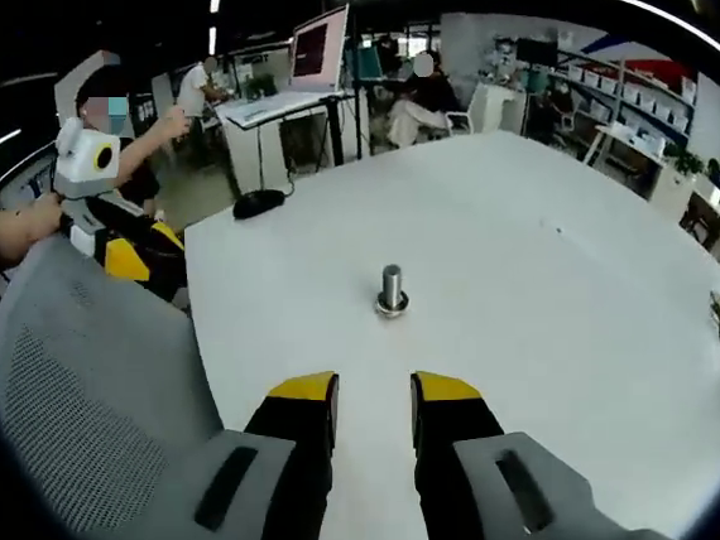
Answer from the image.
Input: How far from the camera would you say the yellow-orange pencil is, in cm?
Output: No yellow-orange pencil in view.
Input: From the camera, how far is the surface at [238, 192], in cm?
Output: About 237.9 cm.
